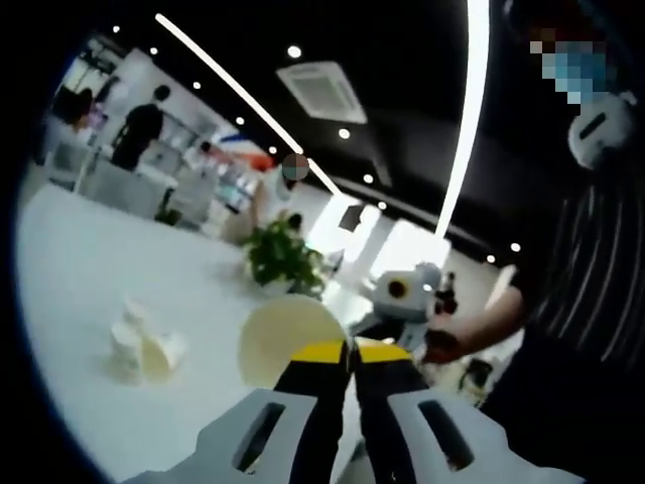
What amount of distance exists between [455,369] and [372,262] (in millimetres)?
3227

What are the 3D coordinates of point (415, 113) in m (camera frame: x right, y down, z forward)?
(0.865, -1.654, 2.157)

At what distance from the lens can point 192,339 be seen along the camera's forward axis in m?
0.35

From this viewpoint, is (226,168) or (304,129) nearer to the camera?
(304,129)

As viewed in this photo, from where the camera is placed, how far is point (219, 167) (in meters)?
4.16

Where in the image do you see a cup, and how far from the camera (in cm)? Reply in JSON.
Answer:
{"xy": [285, 337], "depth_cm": 11.2}

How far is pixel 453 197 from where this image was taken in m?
2.95

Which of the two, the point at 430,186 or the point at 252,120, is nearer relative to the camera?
the point at 430,186

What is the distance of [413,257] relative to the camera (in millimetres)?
5220

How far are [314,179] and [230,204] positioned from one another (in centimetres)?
267.4

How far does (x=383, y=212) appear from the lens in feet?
18.75

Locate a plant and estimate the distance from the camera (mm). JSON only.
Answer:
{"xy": [281, 256], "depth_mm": 765}

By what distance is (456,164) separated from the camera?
2.16 m

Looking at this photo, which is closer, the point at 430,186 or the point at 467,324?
the point at 467,324

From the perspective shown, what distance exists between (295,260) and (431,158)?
291.8cm

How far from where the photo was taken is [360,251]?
18.097 feet

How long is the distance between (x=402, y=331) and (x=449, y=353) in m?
0.10

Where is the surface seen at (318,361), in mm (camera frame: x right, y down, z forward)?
(-12, 53, 90)

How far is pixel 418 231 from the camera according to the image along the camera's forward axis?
5.39 metres
